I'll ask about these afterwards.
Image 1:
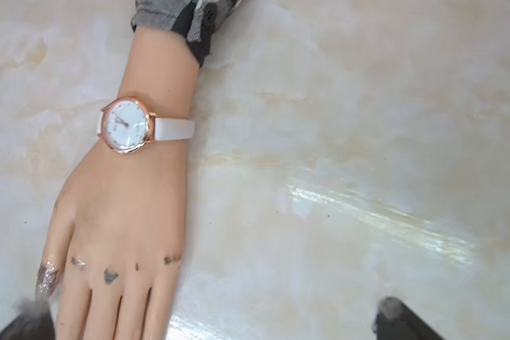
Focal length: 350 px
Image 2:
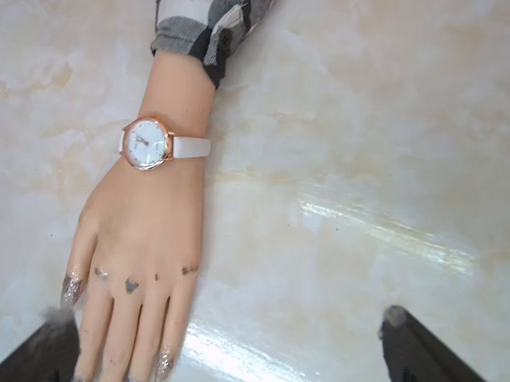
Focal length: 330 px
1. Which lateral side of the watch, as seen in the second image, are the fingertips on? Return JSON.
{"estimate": "right"}
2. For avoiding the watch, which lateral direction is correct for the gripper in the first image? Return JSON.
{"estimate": "right"}
